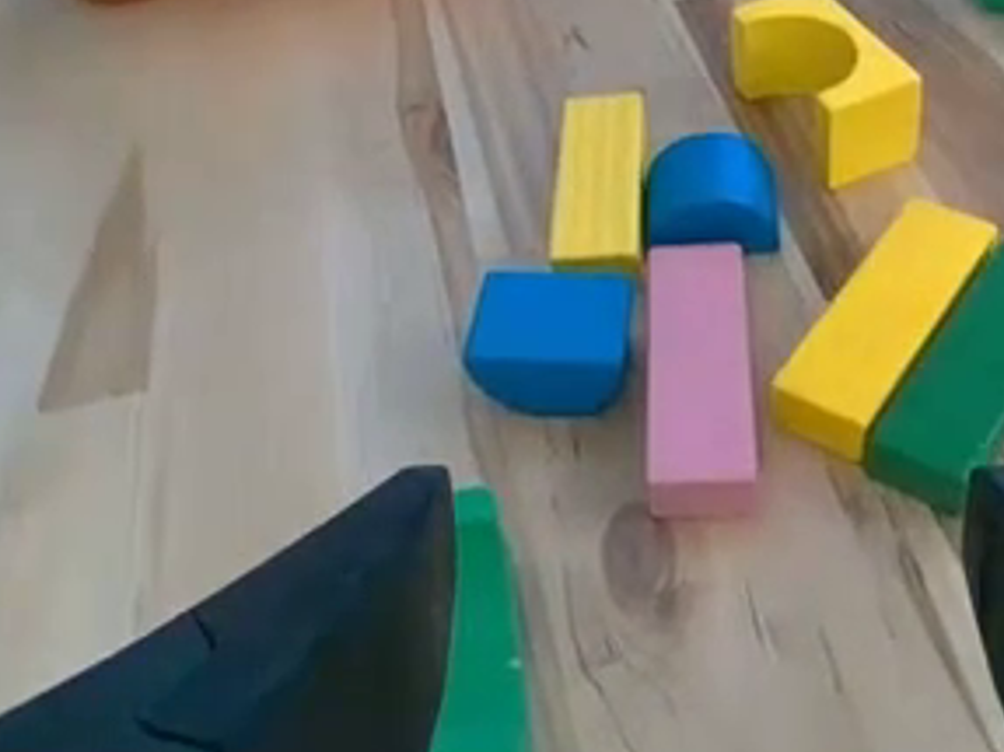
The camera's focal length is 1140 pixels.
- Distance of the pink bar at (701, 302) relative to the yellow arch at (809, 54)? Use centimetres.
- 11 cm
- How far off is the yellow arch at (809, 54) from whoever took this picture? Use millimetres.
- 348 mm
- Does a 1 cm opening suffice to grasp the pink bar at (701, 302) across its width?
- no
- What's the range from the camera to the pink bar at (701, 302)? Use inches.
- 11 in
